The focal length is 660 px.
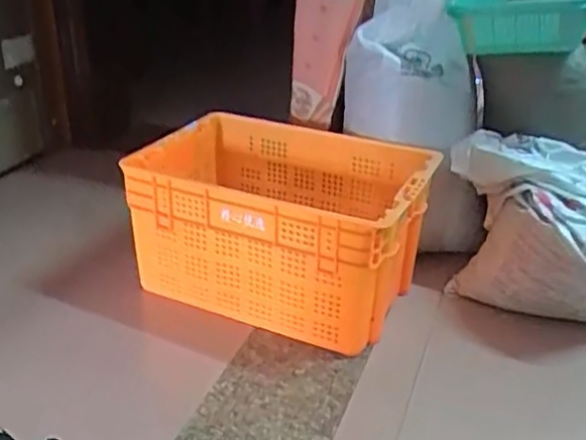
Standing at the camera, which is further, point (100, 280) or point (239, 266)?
point (100, 280)

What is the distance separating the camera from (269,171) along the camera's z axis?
1669 millimetres

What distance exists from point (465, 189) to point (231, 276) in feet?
2.14

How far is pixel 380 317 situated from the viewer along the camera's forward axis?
1378 millimetres

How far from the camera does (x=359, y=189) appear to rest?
1.59m

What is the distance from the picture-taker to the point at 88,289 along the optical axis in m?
1.61

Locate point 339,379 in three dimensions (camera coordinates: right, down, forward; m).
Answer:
(0.091, 0.313, 1.299)

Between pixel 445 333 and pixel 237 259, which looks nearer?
pixel 237 259

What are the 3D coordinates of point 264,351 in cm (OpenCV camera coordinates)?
(-5.9, 27.4, 138.0)

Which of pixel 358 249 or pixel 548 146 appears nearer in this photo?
pixel 358 249

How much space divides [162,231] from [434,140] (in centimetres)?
72.6

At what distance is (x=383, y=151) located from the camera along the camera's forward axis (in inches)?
59.12

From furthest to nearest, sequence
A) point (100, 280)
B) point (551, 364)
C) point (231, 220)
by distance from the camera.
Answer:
point (100, 280) → point (551, 364) → point (231, 220)

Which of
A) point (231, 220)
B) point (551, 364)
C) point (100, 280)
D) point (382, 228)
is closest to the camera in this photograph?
point (382, 228)

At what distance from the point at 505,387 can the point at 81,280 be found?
104.1 cm

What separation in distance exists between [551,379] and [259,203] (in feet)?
2.51

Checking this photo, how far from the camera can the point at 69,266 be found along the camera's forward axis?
169.5cm

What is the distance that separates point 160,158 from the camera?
1358 millimetres

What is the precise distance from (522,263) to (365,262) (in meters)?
0.39

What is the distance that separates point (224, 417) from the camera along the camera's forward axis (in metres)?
1.19

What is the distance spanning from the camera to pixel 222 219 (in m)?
1.31

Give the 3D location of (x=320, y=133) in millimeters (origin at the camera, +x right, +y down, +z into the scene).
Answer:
(62, -196, 1509)

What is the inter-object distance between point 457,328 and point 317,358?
396 mm
